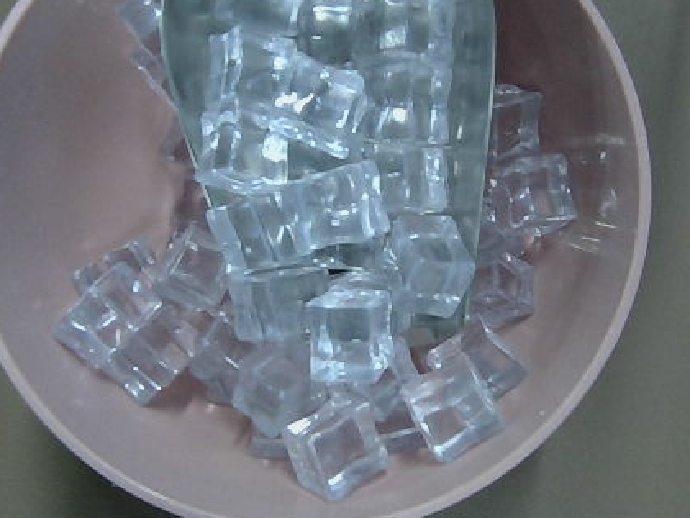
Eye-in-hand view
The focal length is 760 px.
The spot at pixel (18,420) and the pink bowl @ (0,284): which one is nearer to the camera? The pink bowl @ (0,284) is closest.
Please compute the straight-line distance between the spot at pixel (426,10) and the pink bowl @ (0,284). Best guess: 15.2 cm.
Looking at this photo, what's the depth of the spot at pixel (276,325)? About 23.3 cm from the camera.
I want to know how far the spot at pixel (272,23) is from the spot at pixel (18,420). Roughly 19.4 cm.
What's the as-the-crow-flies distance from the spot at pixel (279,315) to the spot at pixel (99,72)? I'd say 11.0 cm.
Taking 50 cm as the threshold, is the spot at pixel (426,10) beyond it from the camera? no
